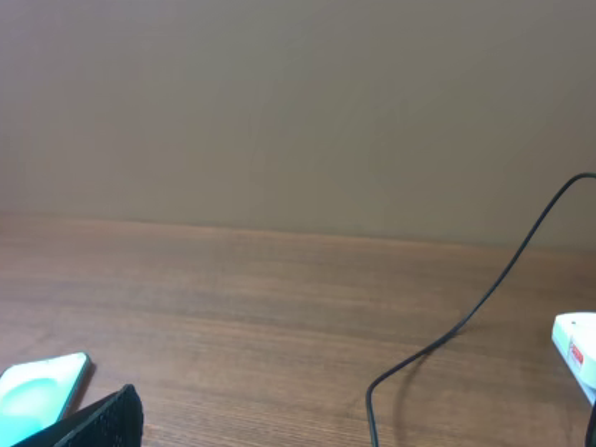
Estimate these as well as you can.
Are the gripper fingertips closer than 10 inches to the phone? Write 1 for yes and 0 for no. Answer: 0
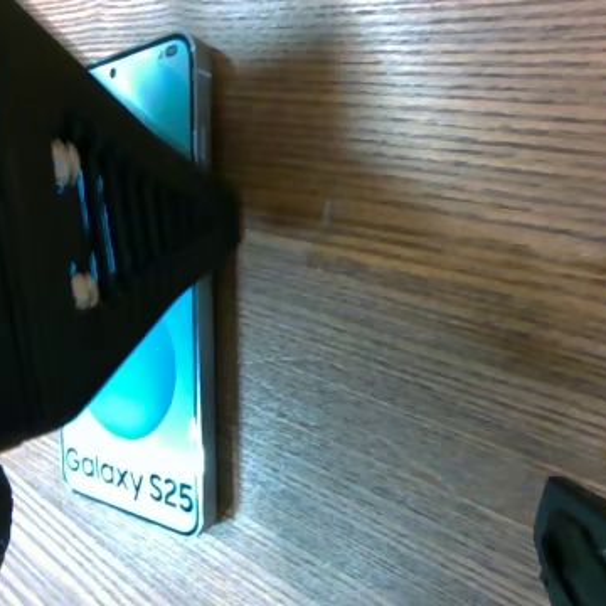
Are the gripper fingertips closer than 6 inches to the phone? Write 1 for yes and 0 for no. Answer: 1
